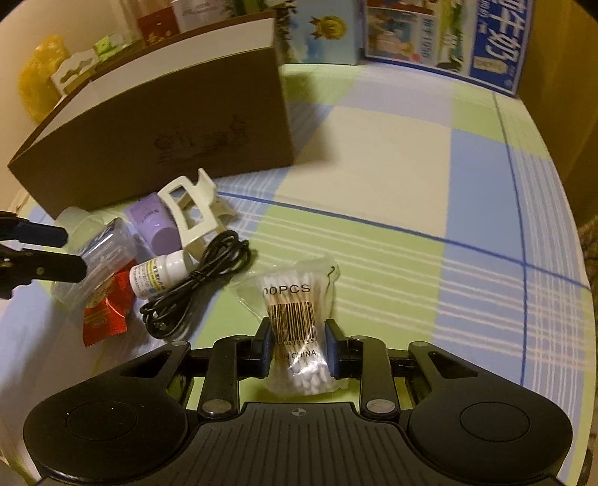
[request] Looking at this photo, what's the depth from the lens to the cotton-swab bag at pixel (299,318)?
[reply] 0.131 metres
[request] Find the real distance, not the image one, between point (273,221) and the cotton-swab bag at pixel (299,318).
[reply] 0.110 metres
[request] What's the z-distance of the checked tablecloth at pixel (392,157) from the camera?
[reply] 0.246 metres
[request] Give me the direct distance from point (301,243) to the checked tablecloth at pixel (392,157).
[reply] 0.128 metres
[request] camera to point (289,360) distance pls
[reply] 0.126 metres
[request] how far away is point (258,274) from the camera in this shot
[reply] 0.198 metres
